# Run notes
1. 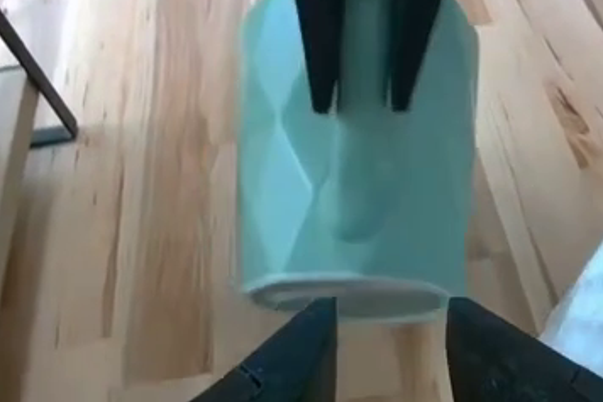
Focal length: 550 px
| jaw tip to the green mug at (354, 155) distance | 5 cm |
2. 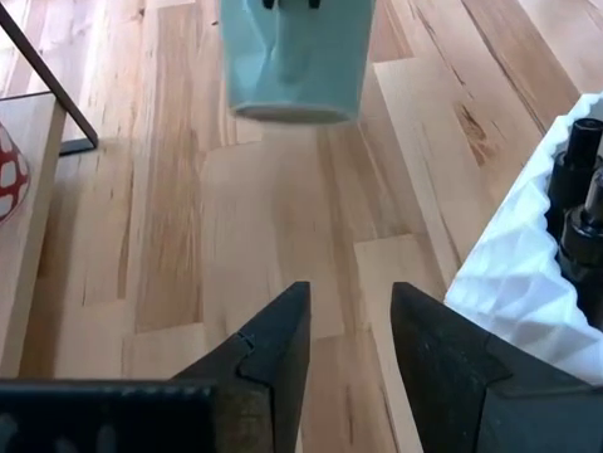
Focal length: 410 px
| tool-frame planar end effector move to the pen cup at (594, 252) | Right by 5 cm / up by 2 cm |
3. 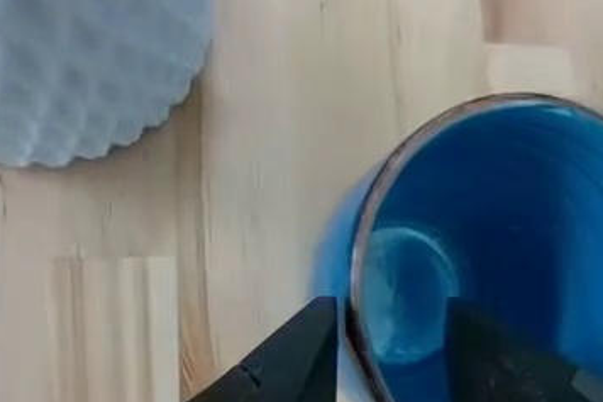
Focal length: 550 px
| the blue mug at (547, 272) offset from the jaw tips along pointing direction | 5 cm |
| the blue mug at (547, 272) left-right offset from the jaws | Right by 5 cm |
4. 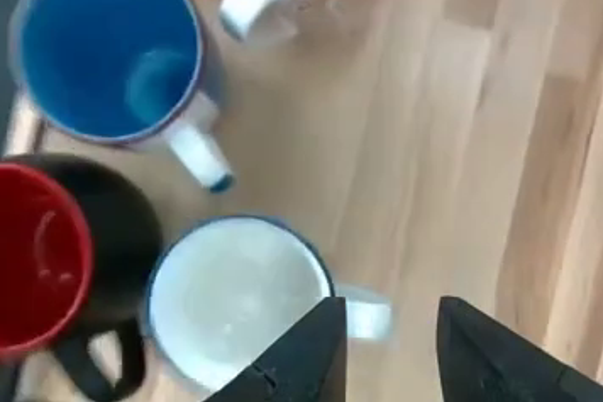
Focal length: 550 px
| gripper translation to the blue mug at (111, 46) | Left by 15 cm / up by 5 cm / forward by 23 cm |
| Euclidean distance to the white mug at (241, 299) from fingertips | 15 cm |
